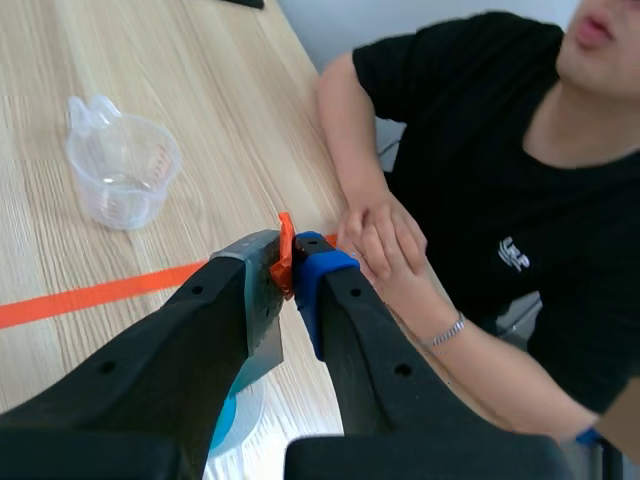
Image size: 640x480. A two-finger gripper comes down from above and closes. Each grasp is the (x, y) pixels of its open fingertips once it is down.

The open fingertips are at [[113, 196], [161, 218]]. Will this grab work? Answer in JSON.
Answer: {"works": false, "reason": "slips"}

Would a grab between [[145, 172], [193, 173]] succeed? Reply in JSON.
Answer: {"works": true}

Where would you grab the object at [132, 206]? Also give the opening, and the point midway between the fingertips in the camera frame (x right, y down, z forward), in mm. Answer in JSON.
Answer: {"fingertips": [[129, 231], [138, 187]], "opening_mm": 50, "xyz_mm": [-178, -27, 361]}

